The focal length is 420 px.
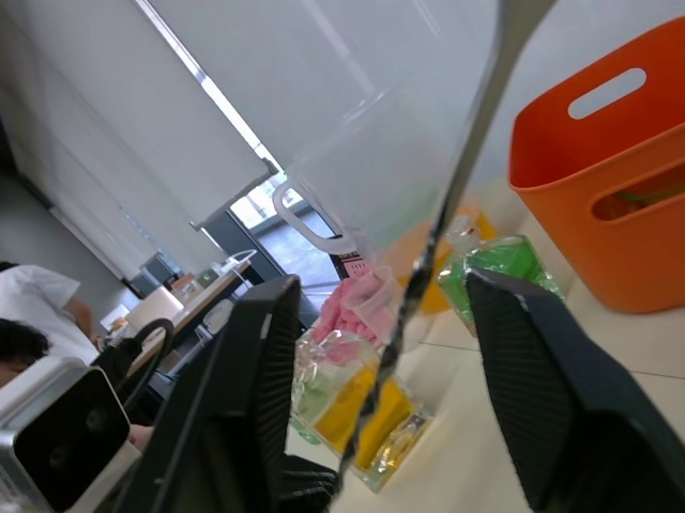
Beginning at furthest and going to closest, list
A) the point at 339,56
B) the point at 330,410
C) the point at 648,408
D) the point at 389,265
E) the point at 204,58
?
the point at 204,58 > the point at 339,56 > the point at 389,265 > the point at 330,410 > the point at 648,408

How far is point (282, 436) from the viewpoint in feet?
0.249

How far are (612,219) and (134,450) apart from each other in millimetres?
334

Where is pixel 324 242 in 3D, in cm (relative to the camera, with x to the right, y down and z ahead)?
(-2.3, -1.6, 57.4)

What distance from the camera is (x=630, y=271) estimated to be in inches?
12.47

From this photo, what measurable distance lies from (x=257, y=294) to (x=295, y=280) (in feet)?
0.046

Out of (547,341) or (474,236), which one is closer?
(547,341)

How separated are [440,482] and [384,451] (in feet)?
0.189

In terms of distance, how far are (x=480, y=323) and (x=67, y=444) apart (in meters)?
0.155

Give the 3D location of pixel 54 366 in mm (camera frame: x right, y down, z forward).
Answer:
(-110, 43, 159)

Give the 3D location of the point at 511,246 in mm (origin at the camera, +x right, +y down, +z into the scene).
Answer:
(158, -7, 390)

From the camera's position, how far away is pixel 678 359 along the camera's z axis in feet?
0.954

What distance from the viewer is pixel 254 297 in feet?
0.259

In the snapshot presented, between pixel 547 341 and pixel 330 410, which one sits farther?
pixel 330 410

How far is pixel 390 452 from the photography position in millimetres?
380

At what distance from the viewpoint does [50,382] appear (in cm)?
15.4

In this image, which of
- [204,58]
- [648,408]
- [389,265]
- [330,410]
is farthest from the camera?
[204,58]

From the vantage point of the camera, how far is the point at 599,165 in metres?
0.276

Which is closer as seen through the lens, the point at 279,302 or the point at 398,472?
the point at 279,302

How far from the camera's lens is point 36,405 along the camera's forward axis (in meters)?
0.147

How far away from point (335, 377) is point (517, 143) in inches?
12.04

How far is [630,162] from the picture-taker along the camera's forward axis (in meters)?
0.268

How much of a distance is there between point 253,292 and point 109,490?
142 millimetres
